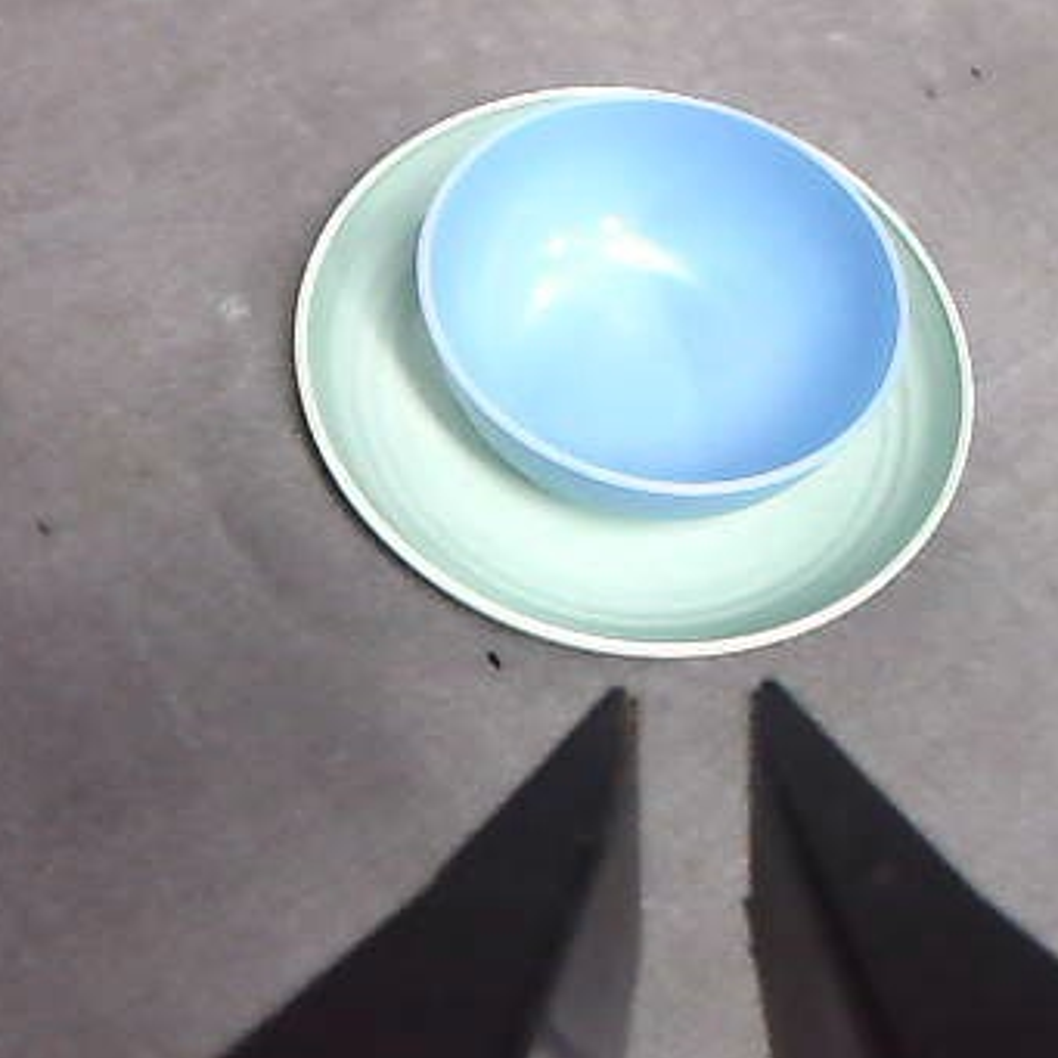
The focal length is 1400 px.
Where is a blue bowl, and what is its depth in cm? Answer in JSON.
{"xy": [662, 296], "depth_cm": 44.7}
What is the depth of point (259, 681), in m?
0.364
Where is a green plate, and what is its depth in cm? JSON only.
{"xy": [634, 587], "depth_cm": 39.3}
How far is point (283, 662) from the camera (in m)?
0.368
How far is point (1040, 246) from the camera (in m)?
0.494
